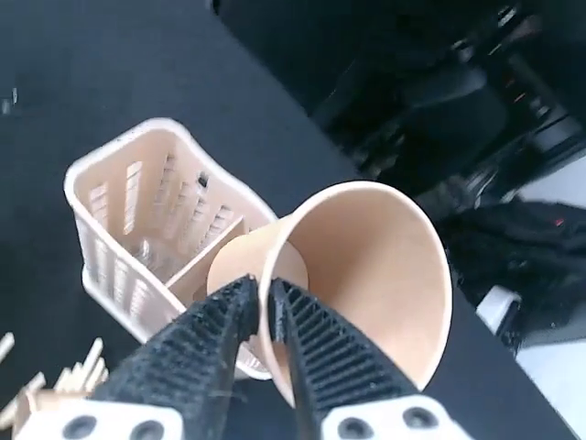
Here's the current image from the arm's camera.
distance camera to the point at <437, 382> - 416 mm
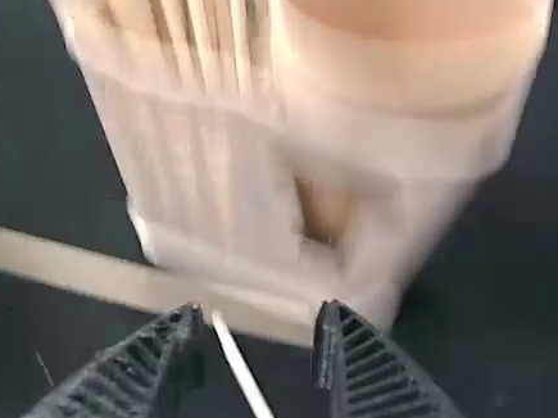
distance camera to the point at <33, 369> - 263 mm
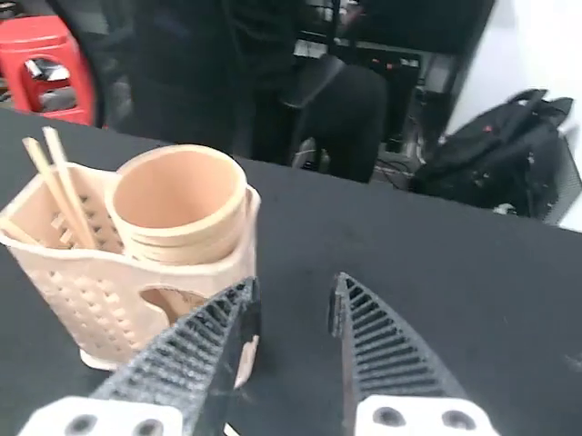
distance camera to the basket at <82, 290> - 252 mm
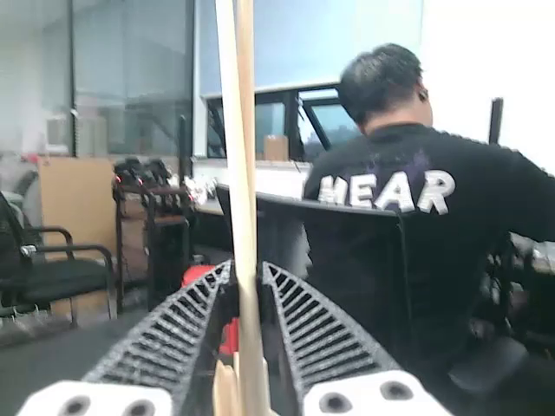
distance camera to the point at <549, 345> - 1088 mm
